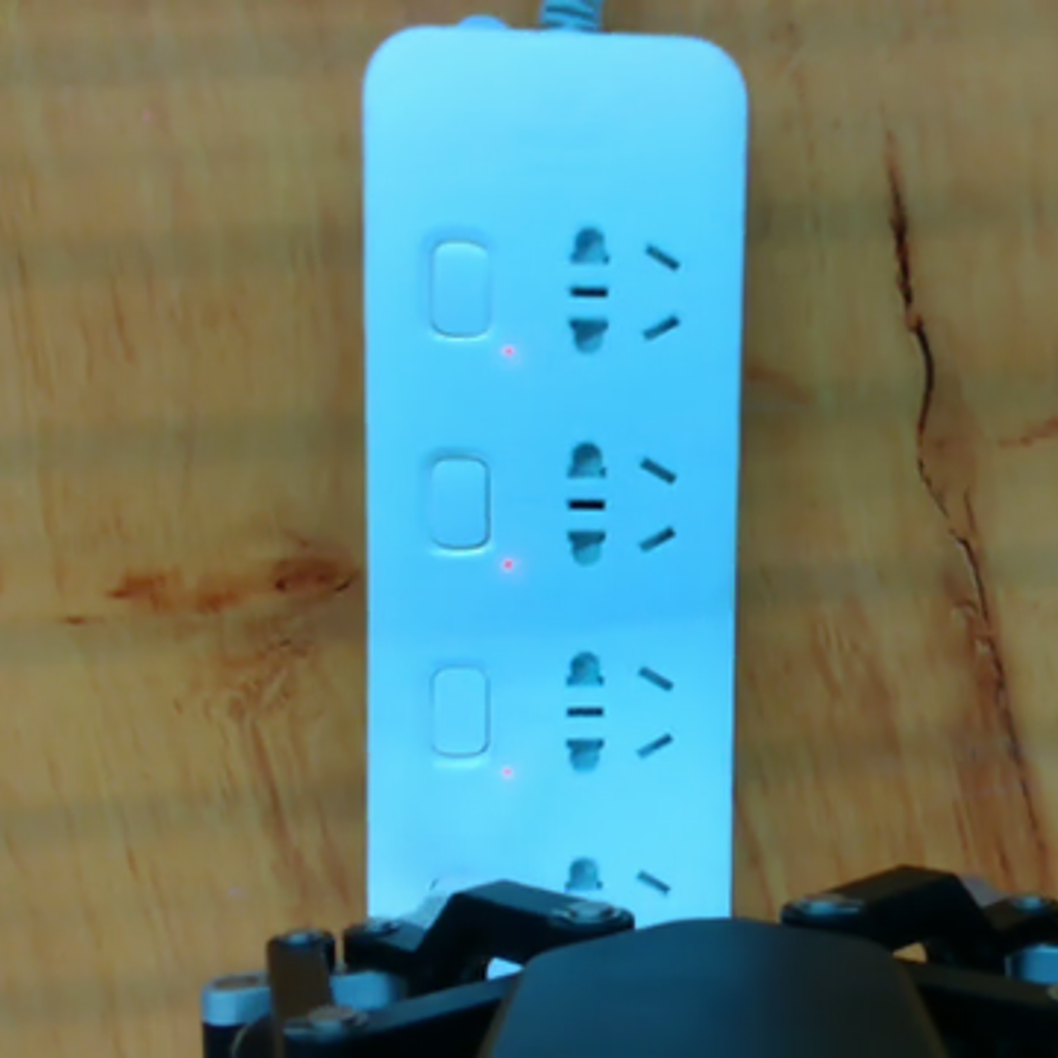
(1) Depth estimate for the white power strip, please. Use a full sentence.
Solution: The white power strip has a depth from the camera of 26.0 cm.
